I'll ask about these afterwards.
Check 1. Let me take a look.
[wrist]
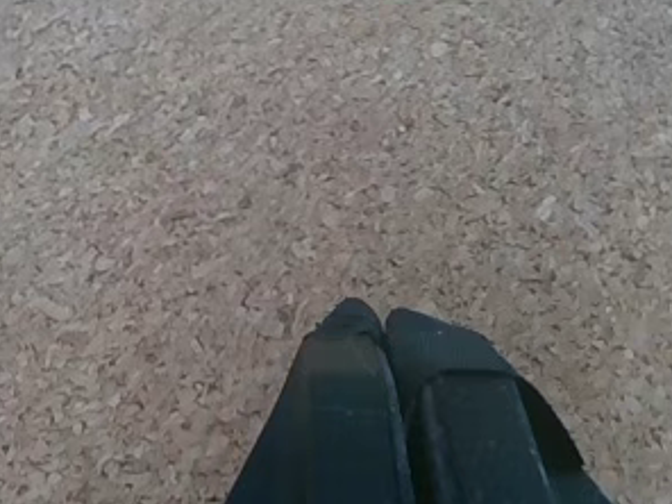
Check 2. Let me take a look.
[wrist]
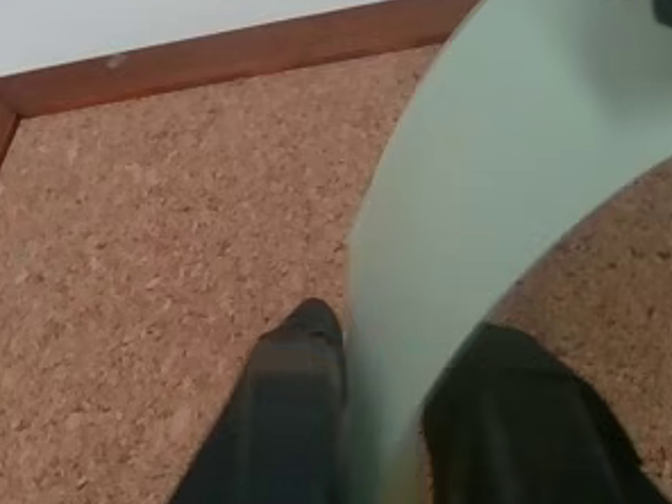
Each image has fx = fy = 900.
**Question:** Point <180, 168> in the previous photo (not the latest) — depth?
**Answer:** 12.5 centimeters

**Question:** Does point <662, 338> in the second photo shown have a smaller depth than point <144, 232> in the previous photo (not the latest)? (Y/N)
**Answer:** N

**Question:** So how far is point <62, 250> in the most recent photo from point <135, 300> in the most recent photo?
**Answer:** 2.7 centimeters

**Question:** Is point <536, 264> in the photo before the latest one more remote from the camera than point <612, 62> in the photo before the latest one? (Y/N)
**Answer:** N

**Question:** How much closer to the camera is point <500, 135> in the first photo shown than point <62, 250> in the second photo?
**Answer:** 5.9 centimeters

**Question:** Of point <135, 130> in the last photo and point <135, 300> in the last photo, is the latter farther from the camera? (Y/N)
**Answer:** N

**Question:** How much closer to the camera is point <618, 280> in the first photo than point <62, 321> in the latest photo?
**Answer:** 6.1 centimeters

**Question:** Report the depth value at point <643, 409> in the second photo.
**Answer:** 13.1 centimeters

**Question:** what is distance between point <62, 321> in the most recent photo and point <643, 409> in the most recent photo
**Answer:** 10.8 centimeters

